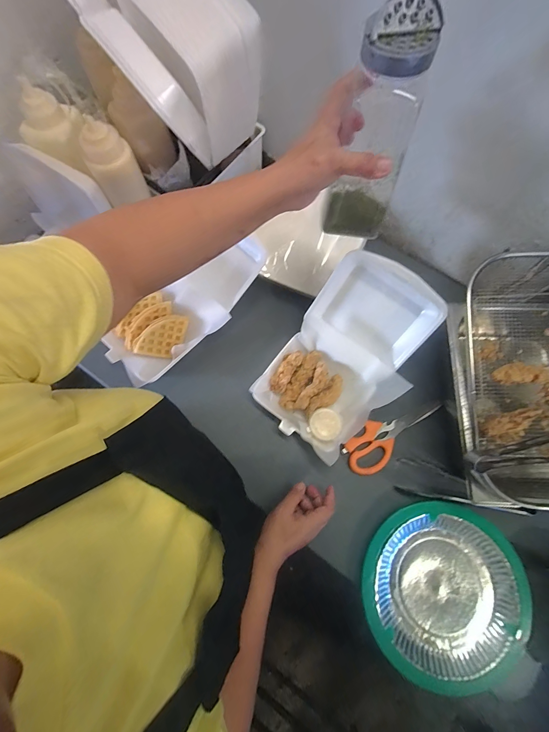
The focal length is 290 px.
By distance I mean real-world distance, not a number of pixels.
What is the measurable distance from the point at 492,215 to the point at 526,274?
130 millimetres

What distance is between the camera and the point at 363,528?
1.604 feet

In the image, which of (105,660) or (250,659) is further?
(250,659)

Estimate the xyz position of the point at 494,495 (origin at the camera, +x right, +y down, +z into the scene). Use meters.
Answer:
(0.328, 0.193, 0.437)

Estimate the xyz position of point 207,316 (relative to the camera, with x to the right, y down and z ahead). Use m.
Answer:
(-0.126, -0.093, 0.551)

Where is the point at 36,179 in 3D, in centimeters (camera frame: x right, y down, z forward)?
(-53.8, -42.2, 66.1)

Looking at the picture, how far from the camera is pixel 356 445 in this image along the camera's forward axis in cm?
53.1

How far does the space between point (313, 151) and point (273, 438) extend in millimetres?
434

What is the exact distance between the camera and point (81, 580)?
0.577 feet

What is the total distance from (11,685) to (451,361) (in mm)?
563

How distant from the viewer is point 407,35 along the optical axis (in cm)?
24.8

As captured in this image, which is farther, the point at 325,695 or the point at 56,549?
the point at 325,695

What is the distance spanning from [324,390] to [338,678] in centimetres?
113.1

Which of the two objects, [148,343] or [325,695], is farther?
[325,695]

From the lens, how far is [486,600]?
0.469 m

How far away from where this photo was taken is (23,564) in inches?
6.28

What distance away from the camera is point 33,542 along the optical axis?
16.7cm

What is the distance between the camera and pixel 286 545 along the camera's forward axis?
1.345 ft

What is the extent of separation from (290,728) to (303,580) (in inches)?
16.65

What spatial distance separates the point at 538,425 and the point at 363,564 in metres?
0.361

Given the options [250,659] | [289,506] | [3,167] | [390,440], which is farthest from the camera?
[3,167]

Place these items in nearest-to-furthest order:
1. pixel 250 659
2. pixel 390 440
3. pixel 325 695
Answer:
pixel 250 659
pixel 390 440
pixel 325 695

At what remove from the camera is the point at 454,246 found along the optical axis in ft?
1.866
